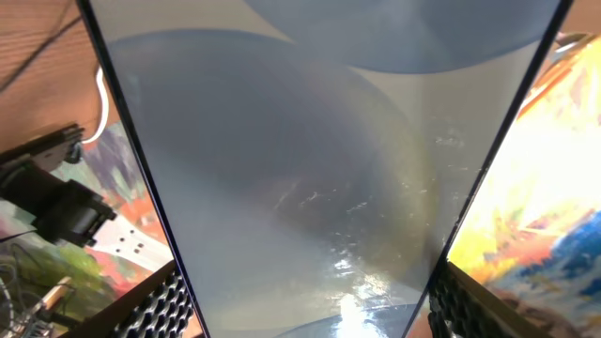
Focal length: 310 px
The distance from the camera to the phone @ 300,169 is 7 centimetres.
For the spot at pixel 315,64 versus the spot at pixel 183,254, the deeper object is the spot at pixel 183,254.
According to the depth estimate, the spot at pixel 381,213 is 8 centimetres from the camera.
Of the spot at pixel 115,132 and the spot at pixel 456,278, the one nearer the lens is the spot at pixel 456,278.
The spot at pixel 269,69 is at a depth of 6 centimetres.
